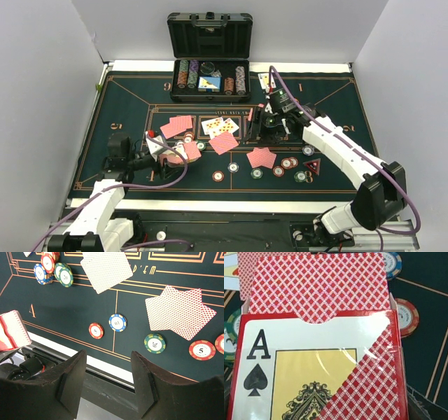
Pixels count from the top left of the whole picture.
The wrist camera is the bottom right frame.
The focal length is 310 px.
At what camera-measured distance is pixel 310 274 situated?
142 mm

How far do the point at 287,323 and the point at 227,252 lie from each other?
244mm

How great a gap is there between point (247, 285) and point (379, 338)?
0.23 metres

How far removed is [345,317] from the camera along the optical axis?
126 millimetres

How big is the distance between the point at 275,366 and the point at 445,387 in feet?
0.64

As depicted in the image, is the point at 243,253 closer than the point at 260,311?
No

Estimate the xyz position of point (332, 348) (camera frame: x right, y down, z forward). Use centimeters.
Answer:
(-0.1, 0.5, 11.8)

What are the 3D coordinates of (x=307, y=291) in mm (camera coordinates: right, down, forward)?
(-13, -19, 136)

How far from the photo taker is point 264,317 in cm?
12.7

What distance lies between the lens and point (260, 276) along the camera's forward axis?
142 millimetres

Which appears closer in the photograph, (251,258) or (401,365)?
(401,365)

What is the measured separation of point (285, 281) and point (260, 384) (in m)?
0.05

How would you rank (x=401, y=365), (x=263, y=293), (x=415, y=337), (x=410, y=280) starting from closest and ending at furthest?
(x=401, y=365) < (x=263, y=293) < (x=415, y=337) < (x=410, y=280)

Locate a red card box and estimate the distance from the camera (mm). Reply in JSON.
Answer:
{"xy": [316, 415], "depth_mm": 105}

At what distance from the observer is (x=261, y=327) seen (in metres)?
0.12

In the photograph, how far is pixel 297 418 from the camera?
0.316 feet

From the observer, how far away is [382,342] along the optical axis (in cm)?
11.8

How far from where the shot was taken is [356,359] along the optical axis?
11.5 centimetres
